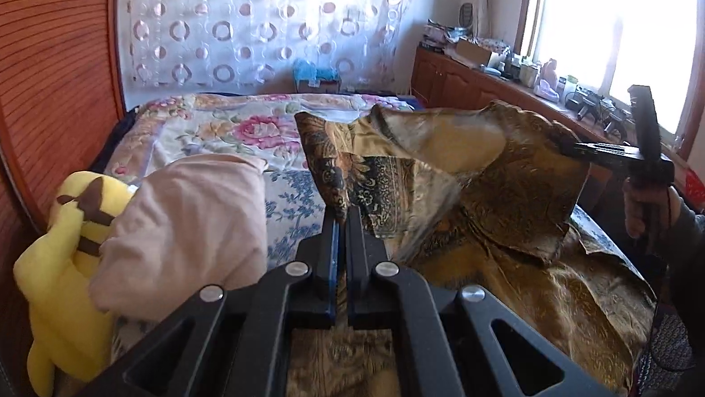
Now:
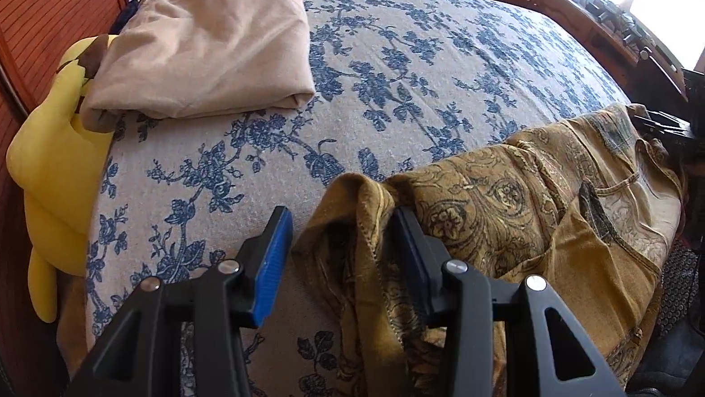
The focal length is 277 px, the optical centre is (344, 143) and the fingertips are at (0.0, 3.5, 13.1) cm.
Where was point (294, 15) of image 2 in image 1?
[254, 242]
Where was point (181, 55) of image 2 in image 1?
[165, 279]
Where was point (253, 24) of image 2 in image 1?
[219, 254]
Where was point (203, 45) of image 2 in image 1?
[182, 271]
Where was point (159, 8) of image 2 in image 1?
[144, 208]
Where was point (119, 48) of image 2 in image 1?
[115, 252]
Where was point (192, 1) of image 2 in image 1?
[171, 204]
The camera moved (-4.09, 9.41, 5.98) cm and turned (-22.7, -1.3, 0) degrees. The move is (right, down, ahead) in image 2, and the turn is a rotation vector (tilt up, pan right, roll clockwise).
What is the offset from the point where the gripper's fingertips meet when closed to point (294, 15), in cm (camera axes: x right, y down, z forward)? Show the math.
In image 1: (254, 242)
Lens distortion: too large to triangulate
Depth ≈ 19.8 cm
Right of the camera ≈ -3.9 cm
Down from the camera ≈ -9.9 cm
Offset = (right, down, depth) − fingertips = (-3.9, -9.9, 19.8) − (0.0, 3.5, 13.1) = (-3.9, -13.4, 6.7) cm
Between the fingers? no
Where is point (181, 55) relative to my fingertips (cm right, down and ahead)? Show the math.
In image 1: (165, 279)
Lens distortion: too large to triangulate
Depth ≈ 14.9 cm
Right of the camera ≈ -10.5 cm
Down from the camera ≈ -5.6 cm
Offset = (right, down, depth) − fingertips = (-10.5, -5.6, 14.9) − (0.0, 3.5, 13.1) = (-10.5, -9.1, 1.8) cm
Between the fingers? no
